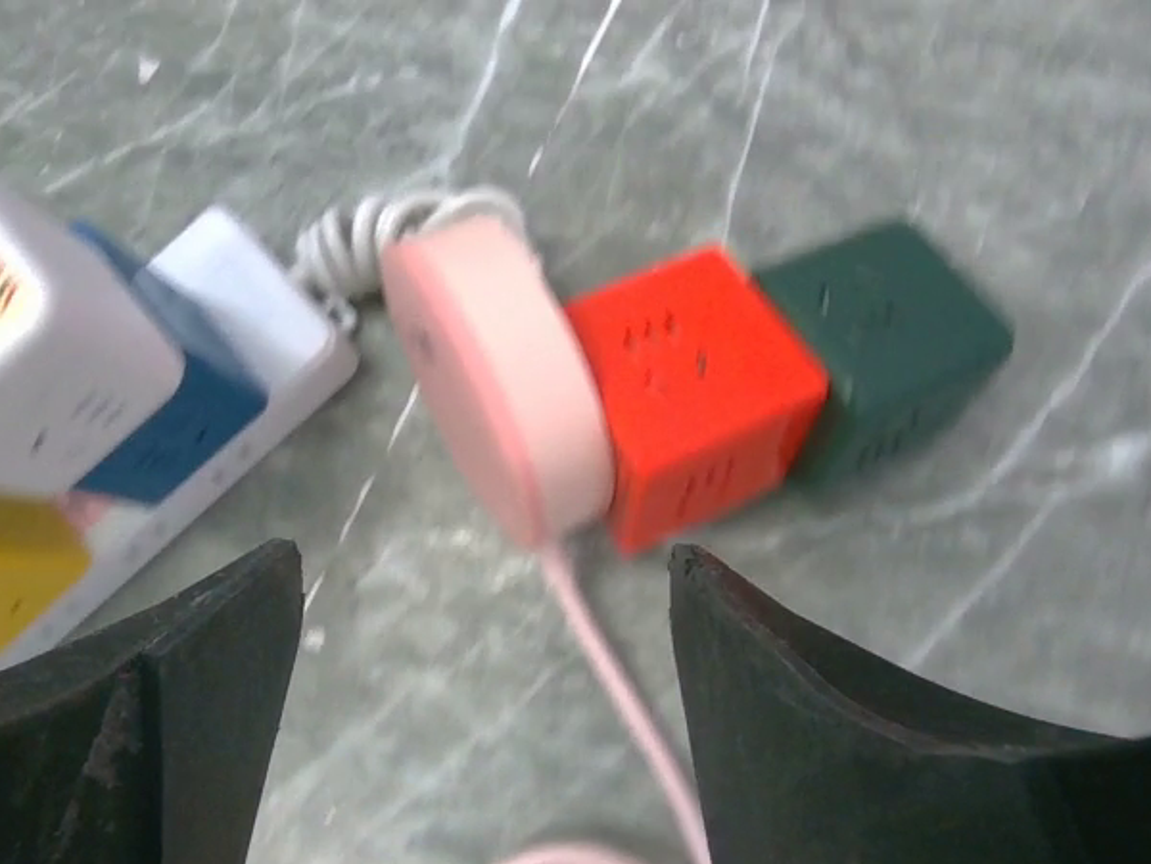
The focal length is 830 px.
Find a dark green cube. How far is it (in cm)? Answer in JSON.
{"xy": [885, 346], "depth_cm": 22.7}
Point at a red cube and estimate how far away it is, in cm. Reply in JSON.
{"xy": [693, 384], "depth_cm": 22.3}
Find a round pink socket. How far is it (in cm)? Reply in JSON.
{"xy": [501, 375], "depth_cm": 21.1}
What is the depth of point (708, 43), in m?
0.326
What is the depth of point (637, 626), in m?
0.287
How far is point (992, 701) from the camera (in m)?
0.267
